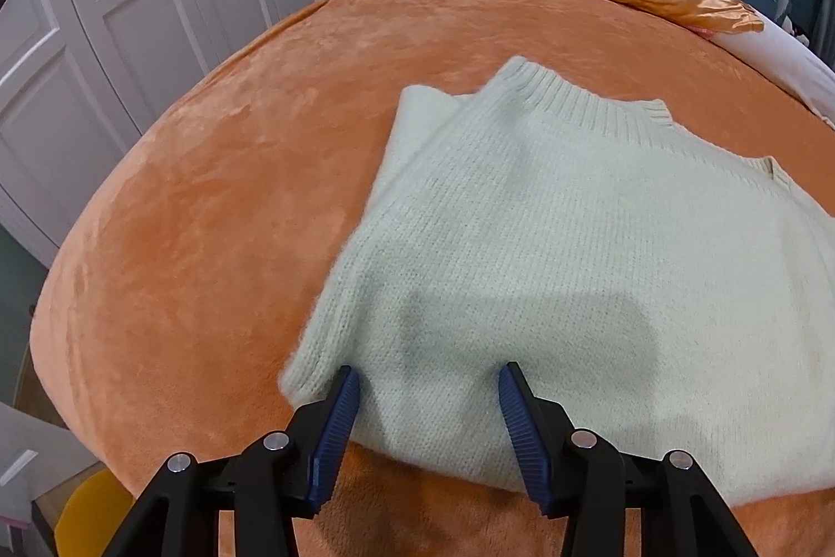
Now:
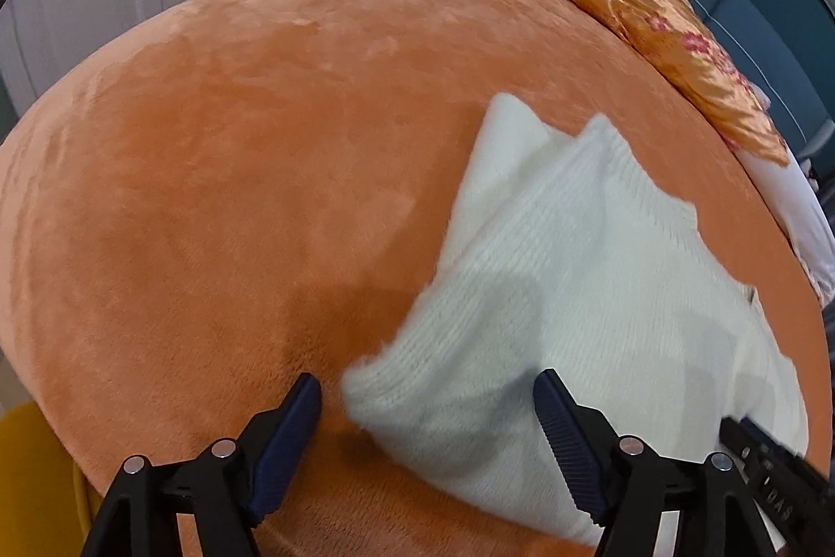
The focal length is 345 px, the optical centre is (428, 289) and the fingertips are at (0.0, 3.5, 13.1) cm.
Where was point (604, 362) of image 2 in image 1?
[551, 297]
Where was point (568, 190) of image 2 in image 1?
[453, 148]
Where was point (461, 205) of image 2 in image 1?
[369, 203]
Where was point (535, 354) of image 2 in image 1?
[442, 316]
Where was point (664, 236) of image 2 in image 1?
[621, 144]
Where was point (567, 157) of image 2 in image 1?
[461, 114]
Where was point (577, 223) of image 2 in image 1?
[469, 174]
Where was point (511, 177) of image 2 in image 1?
[410, 159]
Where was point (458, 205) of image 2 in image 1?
[368, 204]
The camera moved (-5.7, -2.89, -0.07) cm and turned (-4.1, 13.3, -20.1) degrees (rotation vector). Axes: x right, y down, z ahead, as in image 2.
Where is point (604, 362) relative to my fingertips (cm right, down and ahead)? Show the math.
In image 1: (551, 297)
Lens distortion: too large to triangulate
Estimated depth ≈ 13.7 cm
Right of the camera ≈ 7.9 cm
Down from the camera ≈ 3.3 cm
From the fingertips = (right, down, depth) - fingertips = (7.9, 3.3, 13.7) - (0.0, 3.5, 13.1) = (7.9, -0.2, 0.6) cm
Between the fingers? no
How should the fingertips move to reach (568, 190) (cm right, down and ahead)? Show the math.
In image 1: (453, 148)
Lens distortion: small
Corrected for the turn = (453, 148) rotated by (4.1, -13.3, 20.1) degrees = (427, 123)
Disparity in x = 427 - 568 = -141 px
Pixels from centre = 427 - 428 = -1 px
Depth = (focal length · move right - pixels from centre · move ahead) / disparity = (345 · (-5.7) - (-1) · (-0.07)) / (-141) = (-1966.5 - 0.07) / (-141) = -1966.57 / (-141) = 13.9 cm
Right of the camera ≈ 6.2 cm
Down from the camera ≈ -4.4 cm
From the fingertips = (right, down, depth) - fingertips = (6.2, -4.4, 13.9) - (0.0, 3.5, 13.1) = (6.2, -7.9, 0.8) cm
Between the fingers? no
